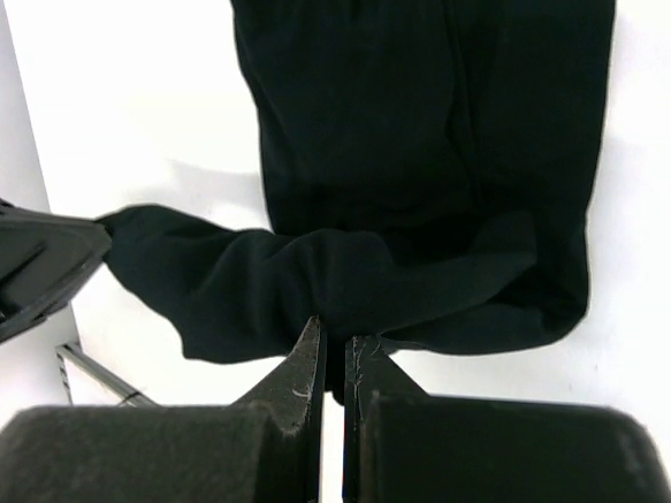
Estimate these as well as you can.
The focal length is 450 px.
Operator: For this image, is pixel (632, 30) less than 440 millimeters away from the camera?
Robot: yes
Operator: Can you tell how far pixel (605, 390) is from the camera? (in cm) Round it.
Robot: 25 centimeters
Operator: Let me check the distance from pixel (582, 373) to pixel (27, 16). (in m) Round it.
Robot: 0.69 meters
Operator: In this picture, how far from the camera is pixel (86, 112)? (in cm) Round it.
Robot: 52 centimeters
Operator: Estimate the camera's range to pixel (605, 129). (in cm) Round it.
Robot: 22 centimeters
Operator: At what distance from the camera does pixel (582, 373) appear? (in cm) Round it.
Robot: 25 centimeters
